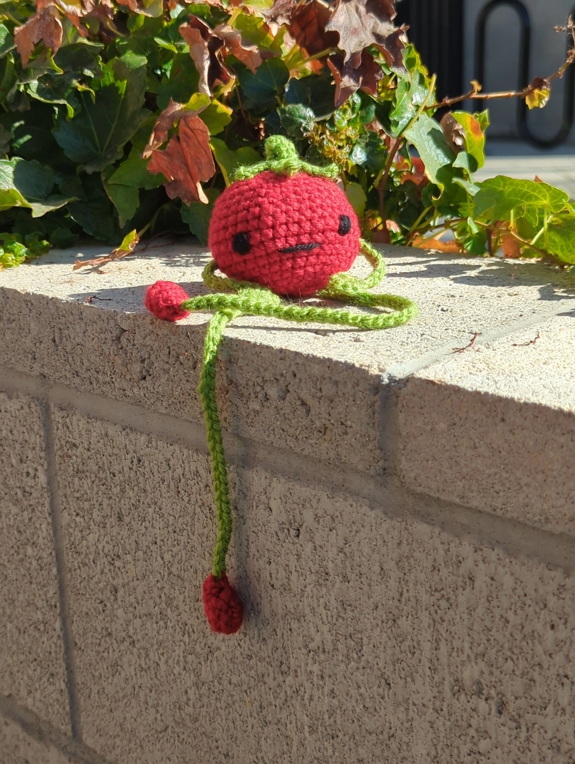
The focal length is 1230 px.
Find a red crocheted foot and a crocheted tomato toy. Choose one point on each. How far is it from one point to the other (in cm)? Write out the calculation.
Red crocheted foot: at (222, 605), depth ≈ 69.5 cm
Crocheted tomato toy: at (260, 269), depth ≈ 71.3 cm
Gap in the image plane ≈ 19.3 cm
Depth gap = 71.3 − 69.5 = 1.8 cm
Total distance = √(gap in the image plane² + depth gap²) = √(19.3² + 1.8²) = 19.4 cm
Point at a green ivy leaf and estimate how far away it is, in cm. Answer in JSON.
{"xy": [106, 118], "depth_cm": 91.3}
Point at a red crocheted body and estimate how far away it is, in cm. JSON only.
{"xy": [284, 231], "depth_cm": 70.0}
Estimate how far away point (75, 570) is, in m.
0.821
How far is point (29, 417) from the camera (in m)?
0.818
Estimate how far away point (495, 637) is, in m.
0.626
